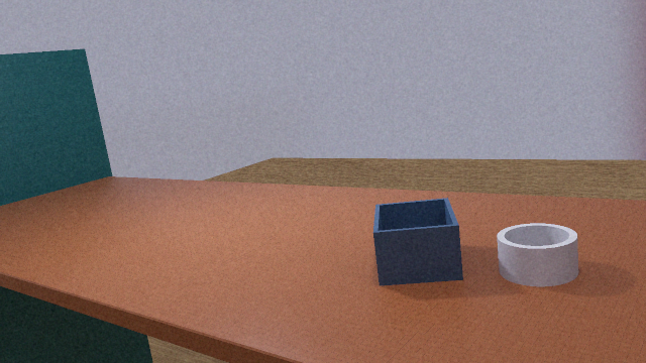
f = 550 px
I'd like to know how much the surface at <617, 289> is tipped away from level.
roughly 0°

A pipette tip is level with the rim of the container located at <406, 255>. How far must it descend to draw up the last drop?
roughly 67 millimetres

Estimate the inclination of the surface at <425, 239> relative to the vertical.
roughly 0°

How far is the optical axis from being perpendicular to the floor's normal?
roughly 12°

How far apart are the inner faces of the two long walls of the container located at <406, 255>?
roughly 95 millimetres

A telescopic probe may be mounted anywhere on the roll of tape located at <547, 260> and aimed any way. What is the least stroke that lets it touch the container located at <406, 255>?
roughly 47 millimetres

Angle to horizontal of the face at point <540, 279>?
roughly 90°

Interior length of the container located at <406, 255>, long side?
roughly 120 millimetres

